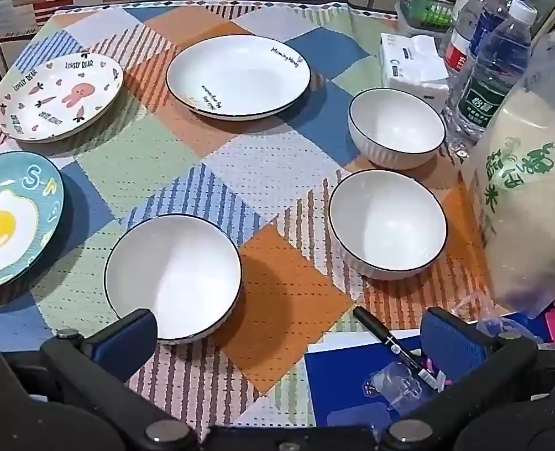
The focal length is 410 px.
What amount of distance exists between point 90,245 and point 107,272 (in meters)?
0.104

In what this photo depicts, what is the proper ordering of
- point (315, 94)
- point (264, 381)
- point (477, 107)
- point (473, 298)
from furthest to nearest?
point (315, 94)
point (477, 107)
point (473, 298)
point (264, 381)

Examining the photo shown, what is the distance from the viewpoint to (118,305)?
0.341 m

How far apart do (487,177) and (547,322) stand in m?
0.186

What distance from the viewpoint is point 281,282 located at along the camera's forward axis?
0.417m

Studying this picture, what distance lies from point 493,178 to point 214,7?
0.639 metres

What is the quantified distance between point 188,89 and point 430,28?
0.432 metres

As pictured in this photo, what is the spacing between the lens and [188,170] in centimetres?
49.6

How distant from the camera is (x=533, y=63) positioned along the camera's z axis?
37.3cm

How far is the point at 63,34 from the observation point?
681 mm

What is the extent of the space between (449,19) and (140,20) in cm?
57.9

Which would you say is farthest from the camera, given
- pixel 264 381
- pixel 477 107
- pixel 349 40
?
pixel 349 40

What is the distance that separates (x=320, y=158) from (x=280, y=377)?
0.916ft

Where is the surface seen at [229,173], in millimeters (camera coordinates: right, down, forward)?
(-59, -62, 497)

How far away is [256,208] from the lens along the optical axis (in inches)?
18.46

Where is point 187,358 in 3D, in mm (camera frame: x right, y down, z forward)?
(-84, 124, 365)

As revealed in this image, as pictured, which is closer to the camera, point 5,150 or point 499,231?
point 499,231

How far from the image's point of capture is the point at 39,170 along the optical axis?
1.493ft

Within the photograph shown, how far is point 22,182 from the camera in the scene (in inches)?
18.03

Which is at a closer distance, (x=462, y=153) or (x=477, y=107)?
(x=477, y=107)

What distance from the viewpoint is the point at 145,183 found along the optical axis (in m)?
0.481

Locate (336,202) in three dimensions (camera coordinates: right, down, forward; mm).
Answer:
(60, -24, 418)
